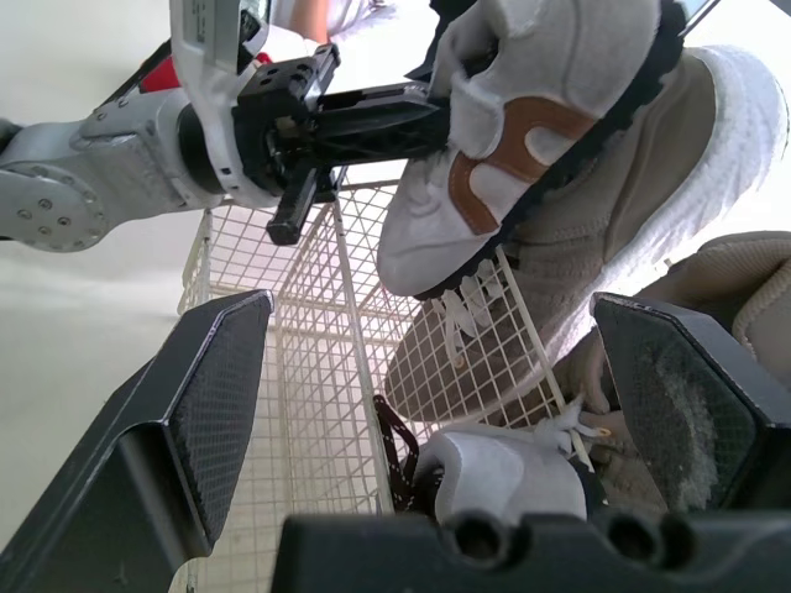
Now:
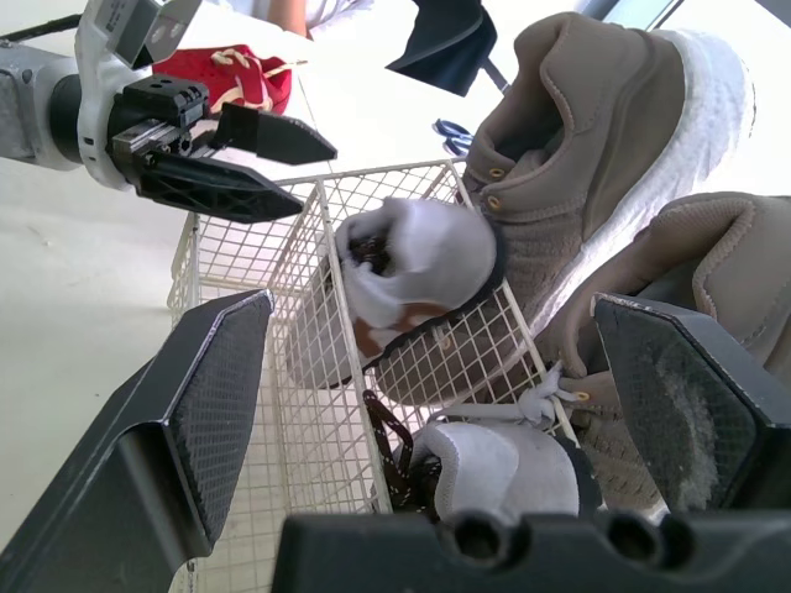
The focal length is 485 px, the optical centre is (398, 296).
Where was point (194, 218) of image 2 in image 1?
[206, 227]
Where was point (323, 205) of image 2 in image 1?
[336, 217]
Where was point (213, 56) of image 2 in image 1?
hidden
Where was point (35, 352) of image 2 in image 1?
[44, 358]
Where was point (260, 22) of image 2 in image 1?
[280, 30]
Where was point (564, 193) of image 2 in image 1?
[586, 214]
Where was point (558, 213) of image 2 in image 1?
[579, 234]
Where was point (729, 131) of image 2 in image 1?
[761, 154]
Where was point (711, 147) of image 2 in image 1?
[741, 170]
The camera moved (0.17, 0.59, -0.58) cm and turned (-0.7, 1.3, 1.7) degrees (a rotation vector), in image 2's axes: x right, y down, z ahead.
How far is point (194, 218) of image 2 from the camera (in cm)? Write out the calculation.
In image 1: (206, 227)
Lens distortion: small
Without the rotation = (206, 227) rotated by (0.7, -1.3, -1.7) degrees = (191, 226)
Disparity in y = 226 − 218 = 8 px, too small to triangulate
Depth by eye ≈ 27.5 cm
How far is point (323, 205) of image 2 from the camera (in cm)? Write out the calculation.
In image 1: (336, 217)
Lens distortion: small
Without the rotation = (336, 217) rotated by (0.7, -1.3, -1.7) degrees = (322, 213)
Disparity in y = 213 − 205 = 8 px, too small to triangulate
Depth by eye ≈ 27.6 cm
